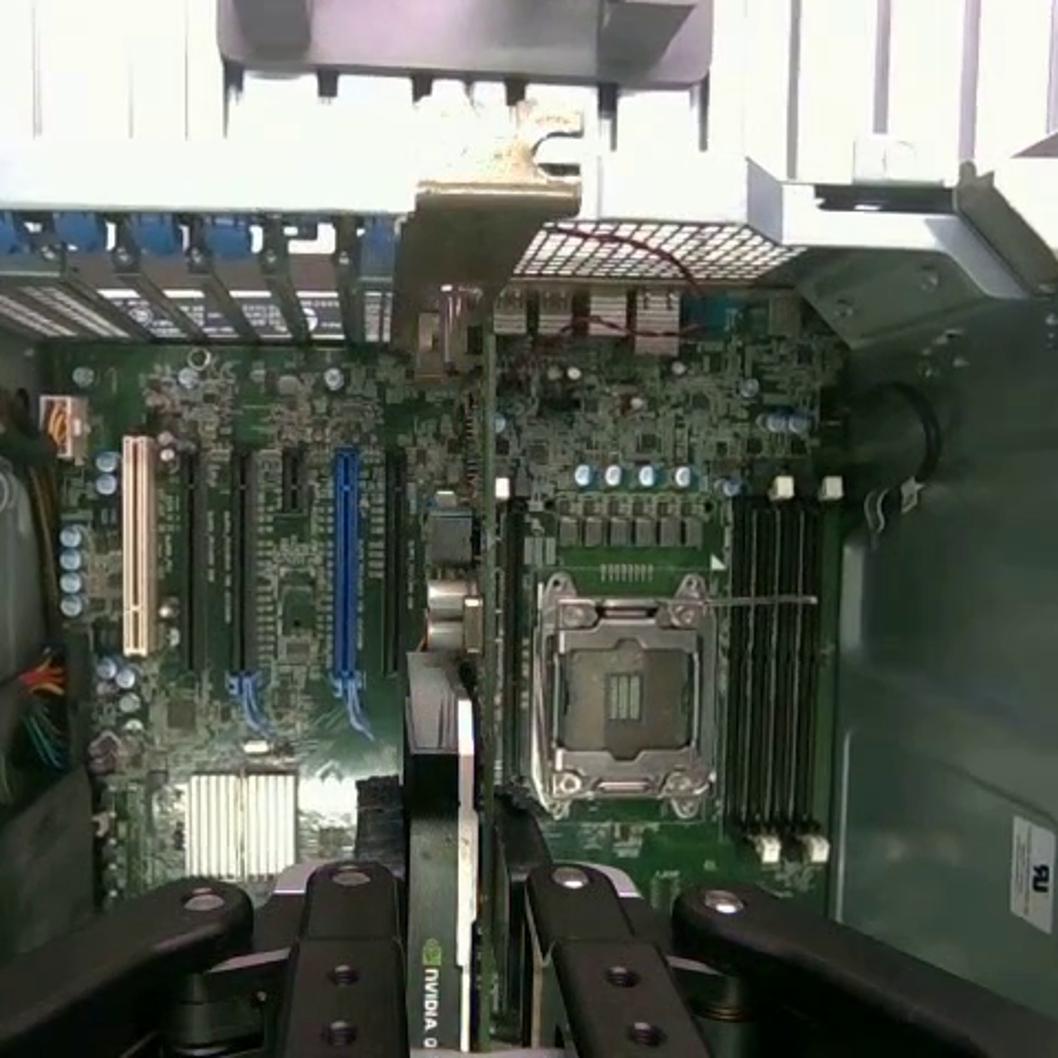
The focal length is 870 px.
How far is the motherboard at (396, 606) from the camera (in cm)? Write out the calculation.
True size ≈ 31.6 cm
Endpoints: (61, 616), (835, 594)
Size in the image = sqrt((835 - 61)^2 + (616 - 594)^2) = 774 px
Depth = focal length * true size / size in the image = 870 * 31.6 / 774 = 35.5 cm
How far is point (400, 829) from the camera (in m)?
0.129
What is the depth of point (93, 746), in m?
0.347
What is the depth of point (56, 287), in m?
0.254
